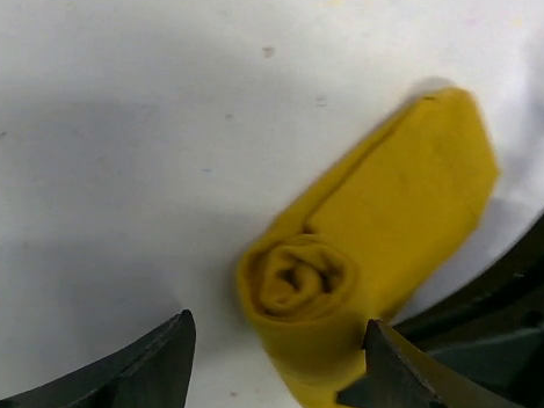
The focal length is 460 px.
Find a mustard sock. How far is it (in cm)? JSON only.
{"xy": [392, 212], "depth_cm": 18.5}
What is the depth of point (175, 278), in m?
0.147
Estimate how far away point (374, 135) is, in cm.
17.3
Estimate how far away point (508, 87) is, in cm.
21.2
